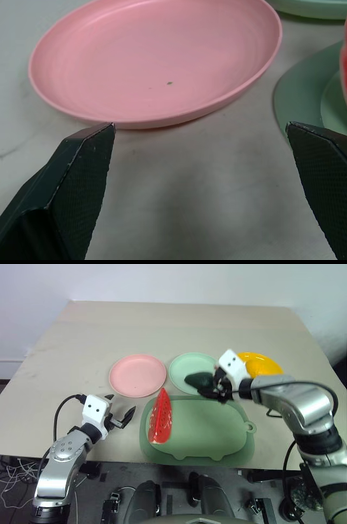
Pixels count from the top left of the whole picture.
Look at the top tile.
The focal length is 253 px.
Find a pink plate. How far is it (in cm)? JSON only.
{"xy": [156, 51], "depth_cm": 22.0}
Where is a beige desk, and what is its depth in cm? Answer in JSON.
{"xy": [185, 191], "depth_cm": 13.4}
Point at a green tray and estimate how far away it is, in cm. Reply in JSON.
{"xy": [298, 92], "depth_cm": 16.2}
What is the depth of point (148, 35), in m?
0.24
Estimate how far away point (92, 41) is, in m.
0.24
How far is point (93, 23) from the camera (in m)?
0.25
